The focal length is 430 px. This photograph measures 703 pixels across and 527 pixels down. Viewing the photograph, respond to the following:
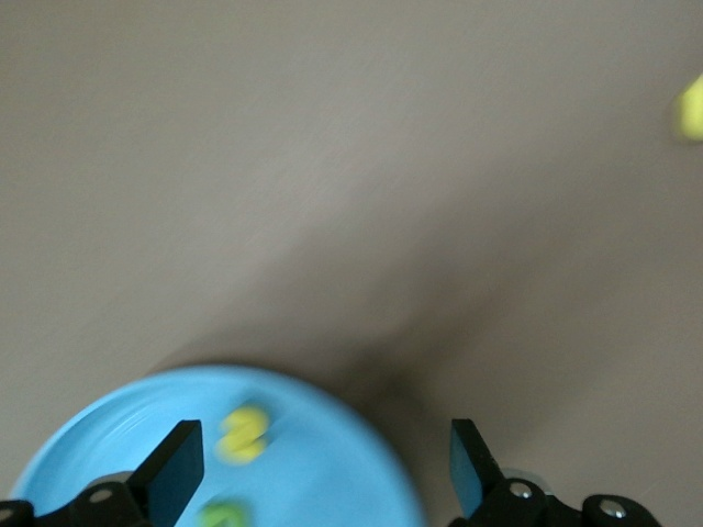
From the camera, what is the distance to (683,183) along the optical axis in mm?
214

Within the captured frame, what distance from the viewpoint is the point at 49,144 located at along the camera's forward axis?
207 mm

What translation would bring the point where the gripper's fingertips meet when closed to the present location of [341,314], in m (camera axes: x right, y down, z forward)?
(0.003, -0.039, 0.052)

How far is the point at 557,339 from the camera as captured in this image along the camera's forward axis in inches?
8.64

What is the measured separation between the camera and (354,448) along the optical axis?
0.206 metres

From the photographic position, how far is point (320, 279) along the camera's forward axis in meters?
0.215

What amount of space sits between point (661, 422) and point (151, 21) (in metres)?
0.330

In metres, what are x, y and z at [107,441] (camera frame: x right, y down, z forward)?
(-0.124, 0.087, 0.211)

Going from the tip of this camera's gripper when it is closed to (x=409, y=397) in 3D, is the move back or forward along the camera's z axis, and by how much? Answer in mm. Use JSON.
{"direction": "forward", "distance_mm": 56}

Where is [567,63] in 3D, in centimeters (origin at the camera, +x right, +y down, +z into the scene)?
(10.5, -10.1, 20.8)

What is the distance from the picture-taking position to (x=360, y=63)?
20.6 cm

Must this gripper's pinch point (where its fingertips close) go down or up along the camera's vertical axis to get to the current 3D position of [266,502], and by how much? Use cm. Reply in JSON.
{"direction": "down", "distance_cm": 5.8}

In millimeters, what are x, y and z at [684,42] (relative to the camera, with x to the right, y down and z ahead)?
(162, -111, 208)

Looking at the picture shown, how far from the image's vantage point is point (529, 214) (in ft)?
0.701

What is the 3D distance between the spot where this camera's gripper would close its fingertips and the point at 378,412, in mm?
62

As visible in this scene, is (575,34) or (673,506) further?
(673,506)

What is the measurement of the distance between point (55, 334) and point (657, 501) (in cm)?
32.9

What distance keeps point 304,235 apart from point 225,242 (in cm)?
4.0

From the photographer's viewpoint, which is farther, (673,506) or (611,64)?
(673,506)

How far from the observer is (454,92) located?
0.682ft

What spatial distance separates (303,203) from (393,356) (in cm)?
9.0

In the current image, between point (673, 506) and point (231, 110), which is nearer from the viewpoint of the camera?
point (231, 110)

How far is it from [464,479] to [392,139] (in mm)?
152

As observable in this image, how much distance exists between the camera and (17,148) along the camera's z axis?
0.679ft

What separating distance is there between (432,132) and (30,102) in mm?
197
